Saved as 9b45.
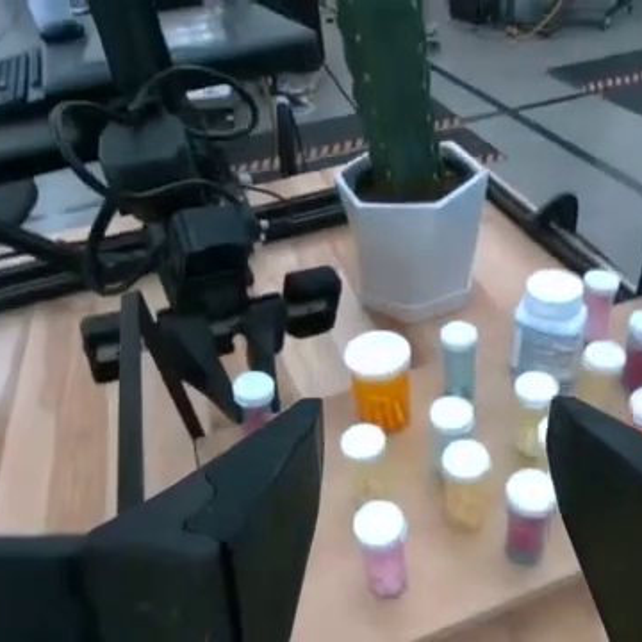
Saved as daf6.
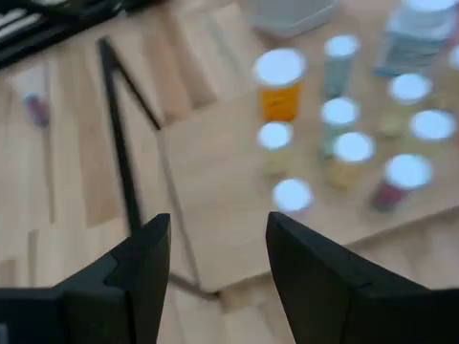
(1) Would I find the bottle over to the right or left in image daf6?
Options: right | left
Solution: right
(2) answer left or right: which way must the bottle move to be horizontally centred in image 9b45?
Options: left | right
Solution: left
